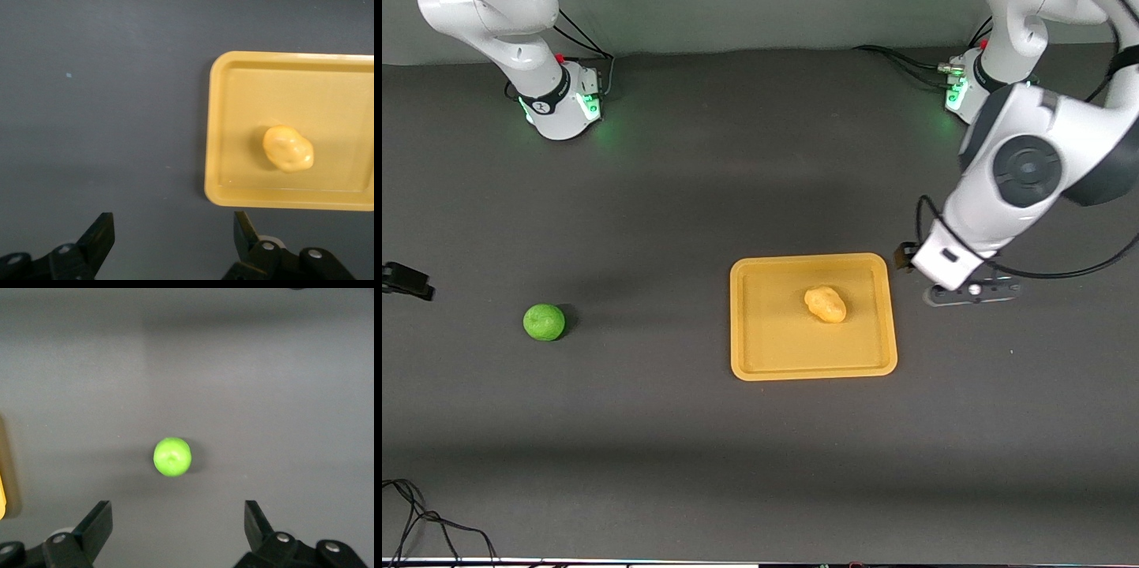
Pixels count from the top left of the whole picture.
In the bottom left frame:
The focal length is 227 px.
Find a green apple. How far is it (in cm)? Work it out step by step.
Position in the image: (173, 457)
Edge pixels: (172, 437), (172, 476)
Apparent size = 476 - 437 = 39 px
Actual size ~ 7.6 cm
Depth = focal length * actual size / apparent size = 227 * 7.6 / 39 = 44.2 cm
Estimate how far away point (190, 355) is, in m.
0.458
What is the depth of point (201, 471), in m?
0.499
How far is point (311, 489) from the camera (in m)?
0.495
